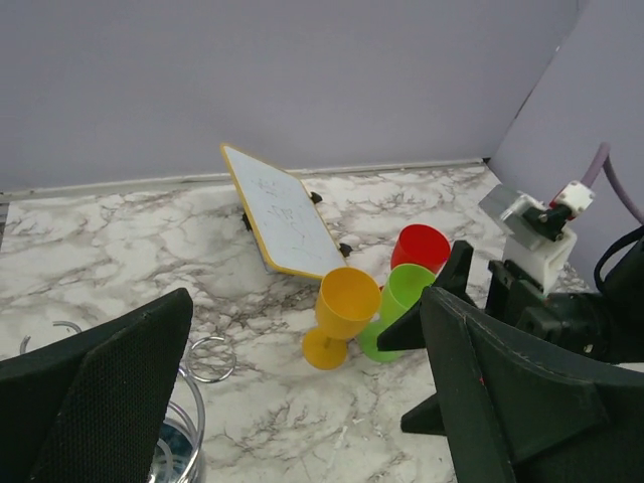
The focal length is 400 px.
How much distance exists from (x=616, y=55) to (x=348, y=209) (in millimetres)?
623

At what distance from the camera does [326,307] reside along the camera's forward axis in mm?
502

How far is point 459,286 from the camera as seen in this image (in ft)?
1.133

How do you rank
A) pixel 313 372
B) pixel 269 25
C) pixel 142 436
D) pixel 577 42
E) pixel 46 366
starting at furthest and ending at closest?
1. pixel 577 42
2. pixel 269 25
3. pixel 313 372
4. pixel 142 436
5. pixel 46 366

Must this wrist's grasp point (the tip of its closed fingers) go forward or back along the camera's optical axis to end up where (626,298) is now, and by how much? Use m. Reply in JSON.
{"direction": "forward", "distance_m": 0.121}

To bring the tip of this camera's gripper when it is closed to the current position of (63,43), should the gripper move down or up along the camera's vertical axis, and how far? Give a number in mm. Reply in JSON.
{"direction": "up", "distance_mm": 321}

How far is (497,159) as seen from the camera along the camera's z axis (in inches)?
44.01

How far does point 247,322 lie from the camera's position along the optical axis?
644 mm

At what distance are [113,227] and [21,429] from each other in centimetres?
73.1

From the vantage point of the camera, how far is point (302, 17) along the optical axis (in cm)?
66.3

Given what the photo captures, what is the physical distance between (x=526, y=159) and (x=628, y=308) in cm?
85.9

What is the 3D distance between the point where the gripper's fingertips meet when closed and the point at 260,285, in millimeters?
559

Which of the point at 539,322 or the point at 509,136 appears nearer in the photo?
the point at 539,322

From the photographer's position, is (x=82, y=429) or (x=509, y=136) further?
(x=509, y=136)

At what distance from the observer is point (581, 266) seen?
906 mm

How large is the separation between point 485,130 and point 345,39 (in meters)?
0.503

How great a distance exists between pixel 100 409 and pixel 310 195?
2.493 ft

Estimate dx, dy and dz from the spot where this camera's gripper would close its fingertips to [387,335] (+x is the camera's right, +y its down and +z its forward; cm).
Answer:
(6.3, 6.1, 20.4)

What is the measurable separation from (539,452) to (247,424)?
1.770ft

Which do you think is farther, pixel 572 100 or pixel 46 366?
pixel 572 100

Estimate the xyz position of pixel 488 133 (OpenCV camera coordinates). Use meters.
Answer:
(0.434, -0.302, 1.045)

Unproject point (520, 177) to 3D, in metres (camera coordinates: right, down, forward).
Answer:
(0.522, -0.185, 1.050)

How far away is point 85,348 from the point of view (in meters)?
0.086

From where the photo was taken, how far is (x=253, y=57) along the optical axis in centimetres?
68.9

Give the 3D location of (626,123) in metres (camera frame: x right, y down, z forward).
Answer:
(0.609, -0.250, 0.790)

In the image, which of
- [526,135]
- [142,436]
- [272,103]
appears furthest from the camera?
[526,135]

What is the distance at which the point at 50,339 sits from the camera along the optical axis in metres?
0.564
